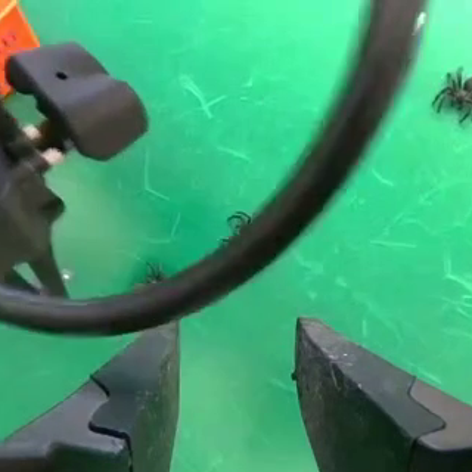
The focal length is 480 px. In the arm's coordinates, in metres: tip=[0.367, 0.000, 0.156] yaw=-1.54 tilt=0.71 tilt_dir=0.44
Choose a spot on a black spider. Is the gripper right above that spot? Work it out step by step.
Black spider: pixel (462, 93)
Where the gripper would land: (249, 343)
Offset right in the image ≈ 0.089 m
Offset up in the image ≈ 0.154 m
Image right, in the arm's axes = (cos(yaw), sin(yaw)) = (cos(-1.54), sin(-1.54)) = (0.031, -1.000)
Image up, in the arm's axes = (-sin(yaw), cos(yaw)) = (1.000, 0.031)
Move = offset right × image right + offset up × image up = 0.089 × (0.031, -1.000) + 0.154 × (1.000, 0.031) = (0.157, -0.084) m
Target = tip + move = (0.367, 0.000) + (0.157, -0.084) = (0.524, -0.084) m
Distance to move = √(0.157² + (-0.084)²) = 0.178 m
Lined up (within 0.02 m)? 0.178 ≥ 0.02, so no
